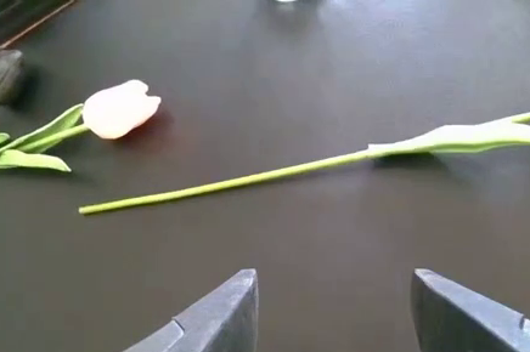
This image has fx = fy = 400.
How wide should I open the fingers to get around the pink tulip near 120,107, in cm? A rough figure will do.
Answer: 3 cm
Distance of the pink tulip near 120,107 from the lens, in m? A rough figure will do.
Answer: 0.26 m
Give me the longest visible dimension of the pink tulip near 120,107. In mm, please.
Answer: 47 mm
